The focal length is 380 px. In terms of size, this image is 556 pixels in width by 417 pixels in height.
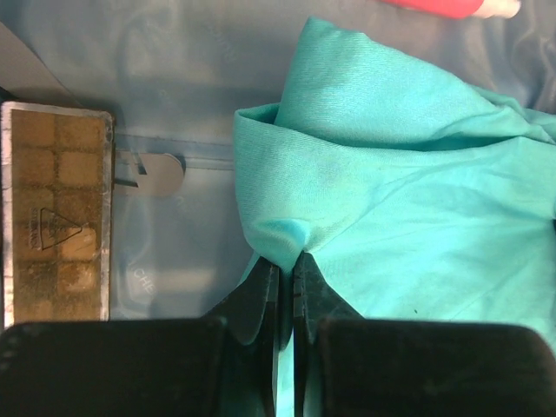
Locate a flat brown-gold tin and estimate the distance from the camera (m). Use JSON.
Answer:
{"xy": [55, 213], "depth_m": 0.205}

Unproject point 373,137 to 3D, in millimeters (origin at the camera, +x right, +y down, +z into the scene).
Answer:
(39, -28, 149)

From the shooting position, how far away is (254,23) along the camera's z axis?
226mm

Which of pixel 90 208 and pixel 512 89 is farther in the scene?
pixel 512 89

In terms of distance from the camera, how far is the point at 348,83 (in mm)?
133

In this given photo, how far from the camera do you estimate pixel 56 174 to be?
0.203m

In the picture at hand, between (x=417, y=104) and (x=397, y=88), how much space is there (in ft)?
0.044

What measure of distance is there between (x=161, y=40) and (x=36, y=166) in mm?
94

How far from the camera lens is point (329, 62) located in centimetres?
13.1

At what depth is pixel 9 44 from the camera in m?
0.174

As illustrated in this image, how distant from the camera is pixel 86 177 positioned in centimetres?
20.8

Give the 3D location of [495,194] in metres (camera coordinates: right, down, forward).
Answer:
(0.115, -0.008, 0.193)

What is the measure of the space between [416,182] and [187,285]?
167mm

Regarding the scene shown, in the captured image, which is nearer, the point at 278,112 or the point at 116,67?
the point at 278,112

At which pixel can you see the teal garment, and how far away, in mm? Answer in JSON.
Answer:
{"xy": [426, 218], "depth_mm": 183}

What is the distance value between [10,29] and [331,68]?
0.155 metres

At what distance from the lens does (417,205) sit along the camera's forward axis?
0.178 metres

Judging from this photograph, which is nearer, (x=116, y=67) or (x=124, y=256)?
(x=116, y=67)

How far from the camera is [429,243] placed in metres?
0.191
